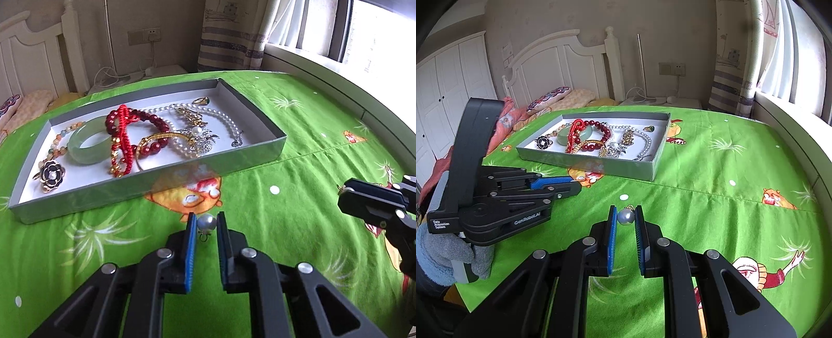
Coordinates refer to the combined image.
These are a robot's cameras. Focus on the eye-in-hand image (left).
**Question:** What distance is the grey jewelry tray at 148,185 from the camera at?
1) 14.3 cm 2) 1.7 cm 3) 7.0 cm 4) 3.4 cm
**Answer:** 1

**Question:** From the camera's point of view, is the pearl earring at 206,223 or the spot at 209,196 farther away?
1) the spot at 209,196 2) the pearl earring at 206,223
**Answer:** 1

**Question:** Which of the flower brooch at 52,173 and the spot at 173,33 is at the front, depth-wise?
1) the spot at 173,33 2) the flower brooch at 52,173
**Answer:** 2

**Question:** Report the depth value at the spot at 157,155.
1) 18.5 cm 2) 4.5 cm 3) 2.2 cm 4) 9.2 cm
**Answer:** 1

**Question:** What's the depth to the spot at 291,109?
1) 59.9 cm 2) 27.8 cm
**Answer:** 2

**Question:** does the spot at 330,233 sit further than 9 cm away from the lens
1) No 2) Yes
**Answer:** 2

